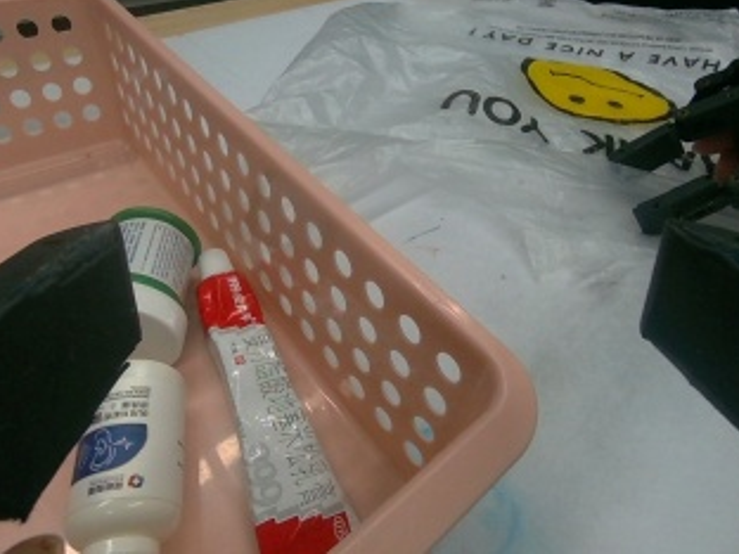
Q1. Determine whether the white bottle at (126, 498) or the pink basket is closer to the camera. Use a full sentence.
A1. Looking at the white bottle at (126, 498) and the pink basket, what sits nearer the lens is the white bottle.

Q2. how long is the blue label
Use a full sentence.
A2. The true length of the blue label, not its pixel size, is 2.0 cm.

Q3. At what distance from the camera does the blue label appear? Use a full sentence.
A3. The range from the camera to the blue label is 14.9 cm.

